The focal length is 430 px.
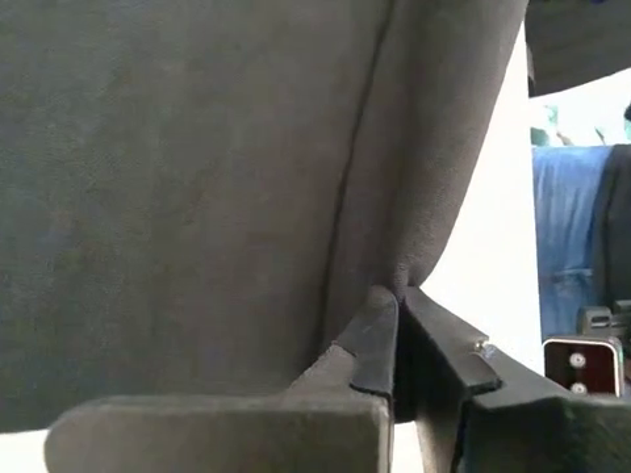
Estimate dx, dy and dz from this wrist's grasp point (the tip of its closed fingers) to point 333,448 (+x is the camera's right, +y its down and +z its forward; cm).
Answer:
(-1.9, -0.2, -7.3)

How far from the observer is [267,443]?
36 mm

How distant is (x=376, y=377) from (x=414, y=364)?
2.6 cm

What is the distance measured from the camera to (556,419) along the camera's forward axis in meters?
0.035

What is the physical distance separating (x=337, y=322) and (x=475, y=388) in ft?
0.265

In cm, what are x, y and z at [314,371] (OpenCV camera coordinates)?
(0.0, 2.1, 6.5)

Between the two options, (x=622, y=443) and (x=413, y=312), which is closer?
(x=622, y=443)

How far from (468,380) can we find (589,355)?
0.850 feet

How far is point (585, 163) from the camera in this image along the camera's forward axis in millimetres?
710

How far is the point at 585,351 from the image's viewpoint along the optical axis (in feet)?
0.853

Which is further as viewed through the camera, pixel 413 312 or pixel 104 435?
pixel 413 312

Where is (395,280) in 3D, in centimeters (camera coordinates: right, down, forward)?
(2.4, 1.3, 12.5)

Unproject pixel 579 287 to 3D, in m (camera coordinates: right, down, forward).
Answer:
(0.457, 0.088, 0.694)

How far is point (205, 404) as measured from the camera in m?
0.037

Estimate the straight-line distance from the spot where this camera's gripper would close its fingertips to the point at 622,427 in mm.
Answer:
76

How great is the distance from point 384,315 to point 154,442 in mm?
56

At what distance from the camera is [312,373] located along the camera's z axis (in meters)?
0.064

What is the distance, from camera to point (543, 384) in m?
0.059

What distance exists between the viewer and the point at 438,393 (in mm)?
69

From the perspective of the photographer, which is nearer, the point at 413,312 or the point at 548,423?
the point at 548,423

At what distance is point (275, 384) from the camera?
13.8 cm

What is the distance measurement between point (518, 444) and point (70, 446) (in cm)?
4.2
